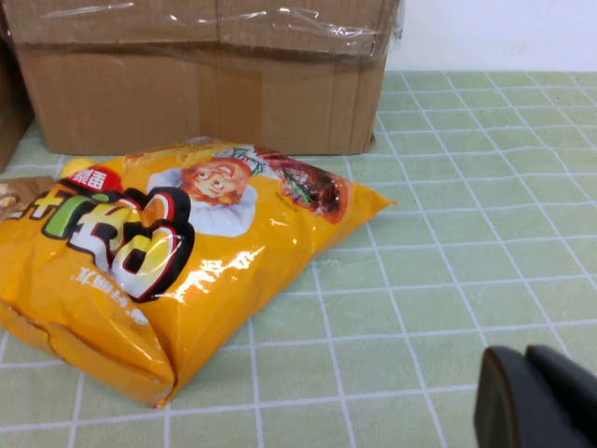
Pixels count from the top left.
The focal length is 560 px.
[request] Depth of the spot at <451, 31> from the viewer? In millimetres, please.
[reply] 635 mm.
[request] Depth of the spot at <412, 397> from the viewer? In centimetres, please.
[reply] 33 cm.
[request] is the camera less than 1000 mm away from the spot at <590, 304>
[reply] Yes.
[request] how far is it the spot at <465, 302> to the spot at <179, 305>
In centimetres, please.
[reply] 20 cm.
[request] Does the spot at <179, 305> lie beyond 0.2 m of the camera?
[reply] Yes.
